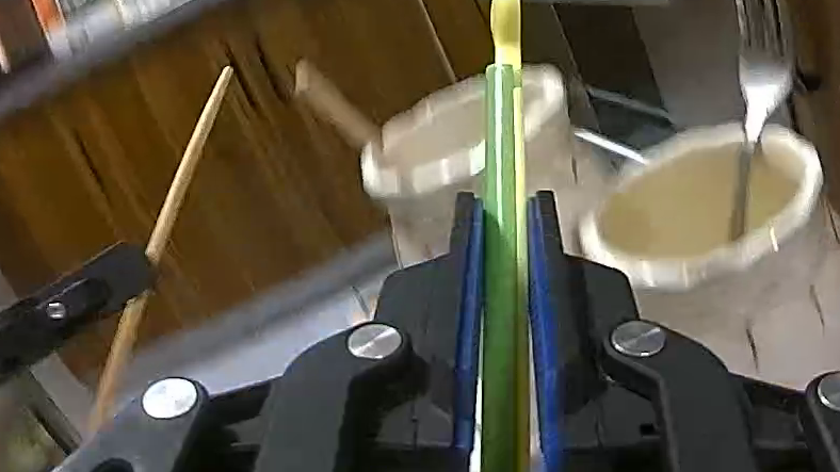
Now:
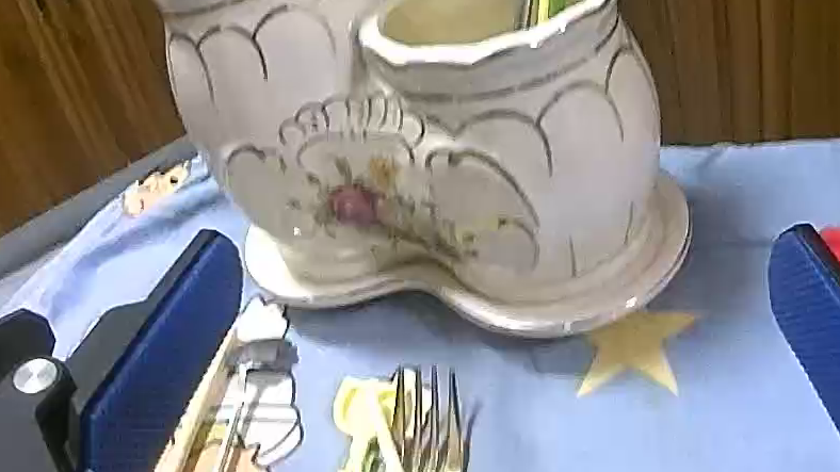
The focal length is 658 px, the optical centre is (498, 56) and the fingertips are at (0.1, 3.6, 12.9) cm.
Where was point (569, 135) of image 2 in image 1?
[776, 338]
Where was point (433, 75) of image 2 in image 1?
[652, 297]
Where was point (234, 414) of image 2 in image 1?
out of view
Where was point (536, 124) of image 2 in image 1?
[746, 333]
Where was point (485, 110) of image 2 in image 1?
[699, 322]
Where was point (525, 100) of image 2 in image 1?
[736, 315]
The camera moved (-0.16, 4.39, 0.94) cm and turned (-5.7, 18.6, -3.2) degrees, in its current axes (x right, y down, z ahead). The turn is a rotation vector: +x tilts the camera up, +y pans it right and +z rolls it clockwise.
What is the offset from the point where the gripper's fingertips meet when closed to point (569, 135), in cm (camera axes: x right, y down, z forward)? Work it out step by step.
Match in image 1: (776, 338)
Lens distortion: too large to triangulate
Estimated depth ≈ 17.7 cm
Right of the camera = (x − centre x) × depth ÷ focal length = (569 − 498) × 17.7 ÷ 658 = 1.9 cm
Down from the camera = (y − centre y) × depth ÷ focal length = (135 − 56) × 17.7 ÷ 658 = 2.1 cm
Offset = (right, down, depth) − fingertips = (1.9, 2.1, 17.7) − (0.1, 3.6, 12.9) = (1.8, -1.5, 4.8) cm
Would closing now pinch that exact spot? no
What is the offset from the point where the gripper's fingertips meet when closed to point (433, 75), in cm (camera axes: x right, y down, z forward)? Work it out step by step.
Match in image 1: (652, 297)
Lens distortion: too large to triangulate
Estimated depth ≈ 17.2 cm
Right of the camera = (x − centre x) × depth ÷ focal length = (433 − 498) × 17.2 ÷ 658 = -1.7 cm
Down from the camera = (y − centre y) × depth ÷ focal length = (75 − 56) × 17.2 ÷ 658 = 0.5 cm
Offset = (right, down, depth) − fingertips = (-1.7, 0.5, 17.2) − (0.1, 3.6, 12.9) = (-1.8, -3.1, 4.3) cm
Would closing now pinch that exact spot? no
